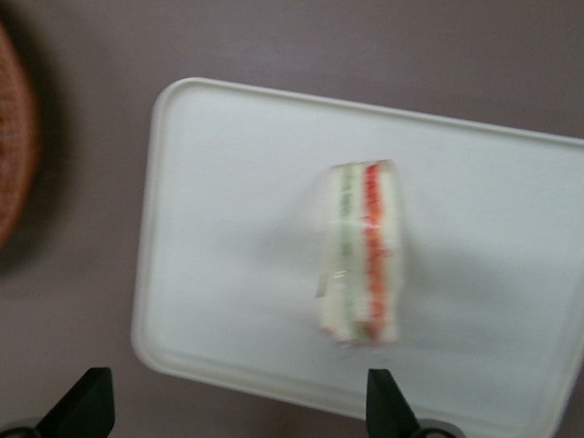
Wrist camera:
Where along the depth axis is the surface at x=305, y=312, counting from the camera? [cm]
38.0 cm
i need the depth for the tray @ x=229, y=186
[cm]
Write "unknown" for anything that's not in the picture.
36.9 cm
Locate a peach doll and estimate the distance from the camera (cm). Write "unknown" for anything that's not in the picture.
unknown
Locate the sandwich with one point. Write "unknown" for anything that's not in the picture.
x=364, y=252
